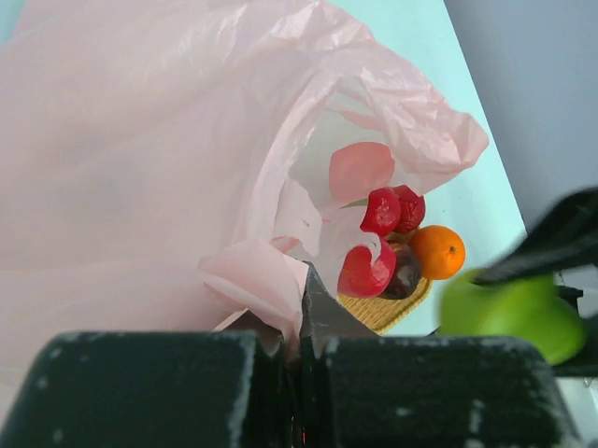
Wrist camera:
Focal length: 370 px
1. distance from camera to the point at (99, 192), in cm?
Approx. 32.1 cm
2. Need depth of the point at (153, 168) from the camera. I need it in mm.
Approx. 333 mm
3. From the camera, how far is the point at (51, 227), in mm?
Approx. 306 mm
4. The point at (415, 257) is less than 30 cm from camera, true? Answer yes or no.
No
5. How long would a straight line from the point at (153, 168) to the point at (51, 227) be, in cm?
Approx. 9.8 cm
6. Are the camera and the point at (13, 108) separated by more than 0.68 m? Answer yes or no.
No
